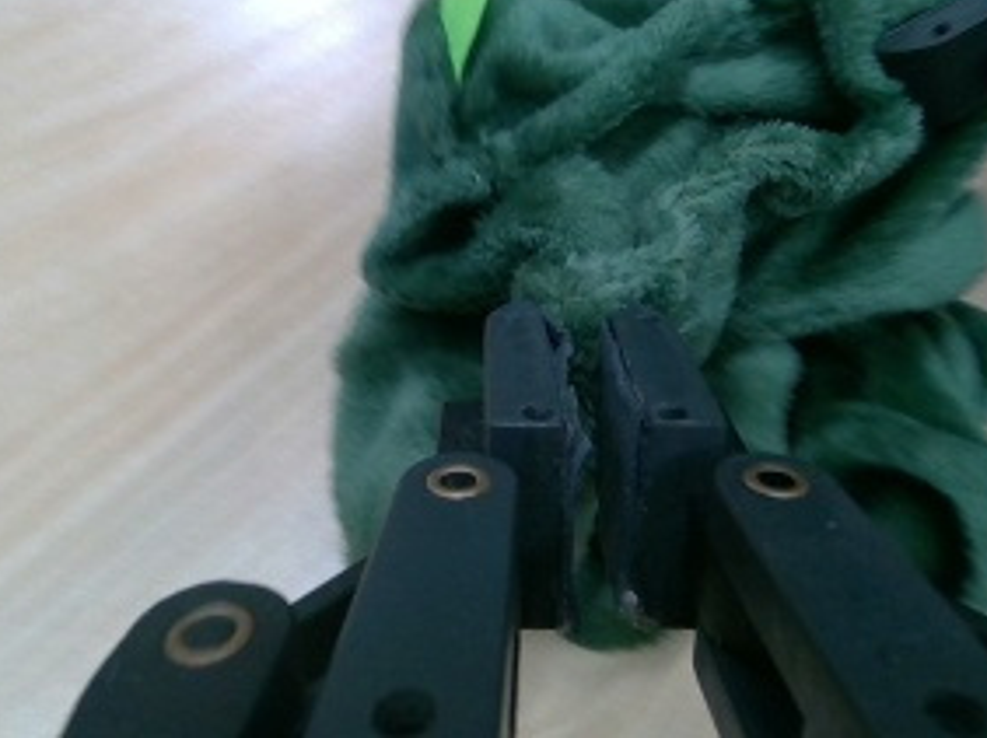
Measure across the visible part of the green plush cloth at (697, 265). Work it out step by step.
Real span ≈ 12.1 cm
Endpoints: (374, 240), (967, 287)
Span in pixels = √((967 - 374)² + (287 - 240)²) = 595 px
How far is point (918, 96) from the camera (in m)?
0.144
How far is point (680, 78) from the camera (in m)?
0.141
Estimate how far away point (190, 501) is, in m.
0.188
